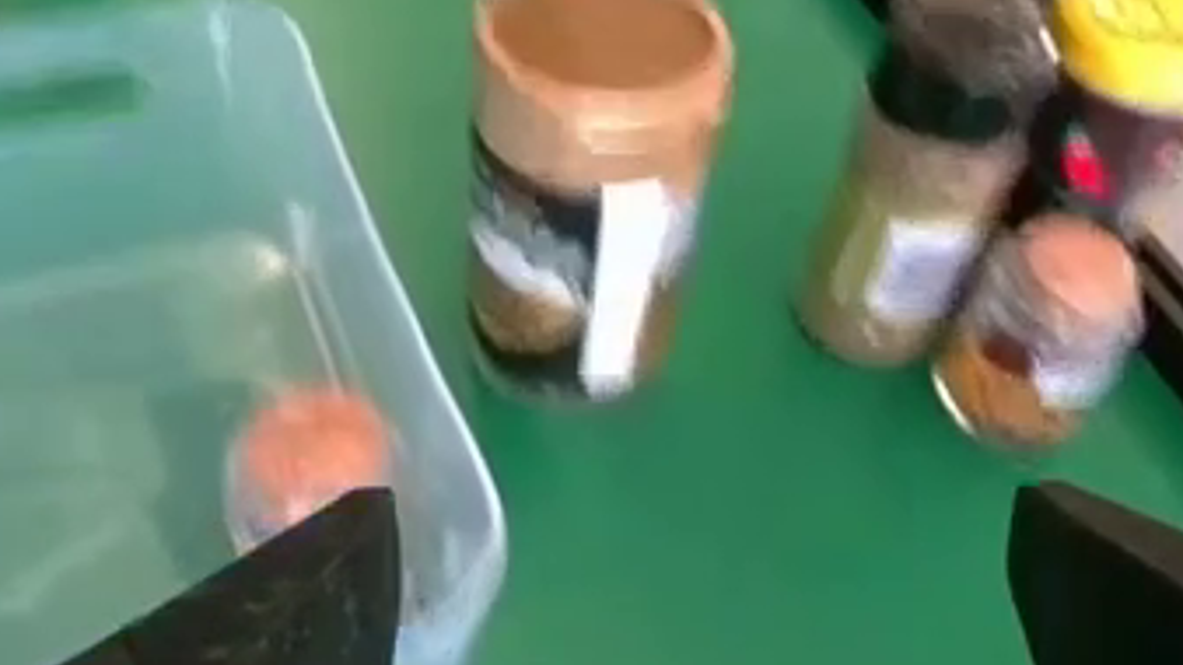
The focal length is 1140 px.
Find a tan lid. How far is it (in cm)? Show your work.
Location: (1076, 257)
Opposite edges: (1030, 225), (1137, 310)
Apparent span = √((1137 − 1030)² + (310 − 225)²) = 137 px
Real span ≈ 3.6 cm
Depth = focal length × real span ÷ apparent span = 1140 × 3.6 ÷ 137 = 30.0 cm
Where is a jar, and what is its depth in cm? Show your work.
Location: (1048, 330)
Opposite edges: (988, 439), (1101, 229)
Apparent span = √((1101 − 988)² + (439 − 229)²) = 238 px
Real span ≈ 6.8 cm
Depth = focal length × real span ÷ apparent span = 1140 × 6.8 ÷ 238 = 32.6 cm
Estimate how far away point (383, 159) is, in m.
0.40
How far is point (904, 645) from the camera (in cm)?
29.4
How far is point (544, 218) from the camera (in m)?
0.28
